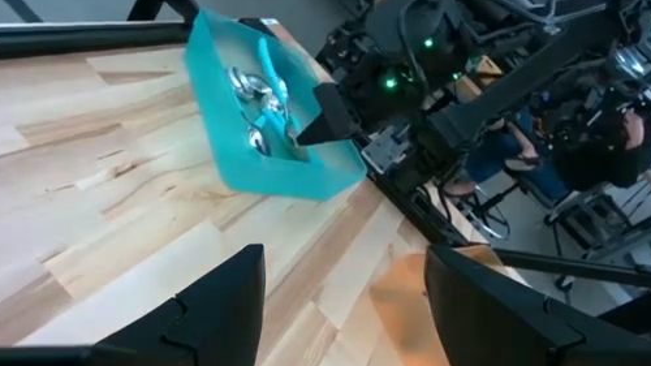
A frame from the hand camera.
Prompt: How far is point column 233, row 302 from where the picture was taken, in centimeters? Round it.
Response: 7 cm

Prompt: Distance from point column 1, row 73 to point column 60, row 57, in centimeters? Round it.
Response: 7 cm

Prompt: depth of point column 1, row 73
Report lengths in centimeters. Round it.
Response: 36 cm

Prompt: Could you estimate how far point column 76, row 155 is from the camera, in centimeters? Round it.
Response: 36 cm

